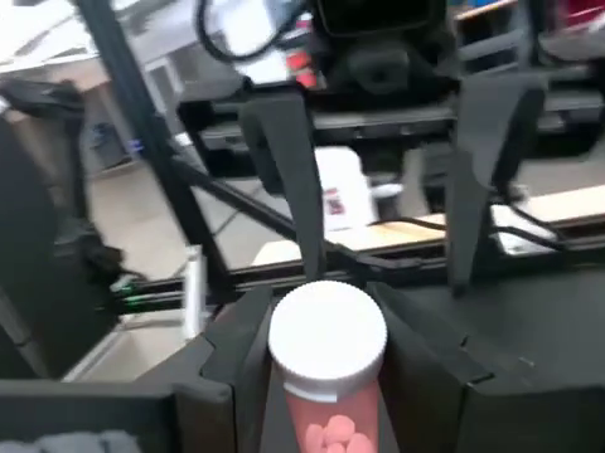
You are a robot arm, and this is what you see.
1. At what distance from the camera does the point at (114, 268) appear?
68.9 centimetres or so.
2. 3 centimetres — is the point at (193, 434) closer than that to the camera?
Nope
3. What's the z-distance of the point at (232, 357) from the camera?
Estimated at 6.4 centimetres.
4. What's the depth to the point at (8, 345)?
I'd estimate 179.5 centimetres.
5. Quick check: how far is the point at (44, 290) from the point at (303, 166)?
Estimated: 227.4 centimetres.
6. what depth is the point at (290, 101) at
Roughly 17.1 centimetres.
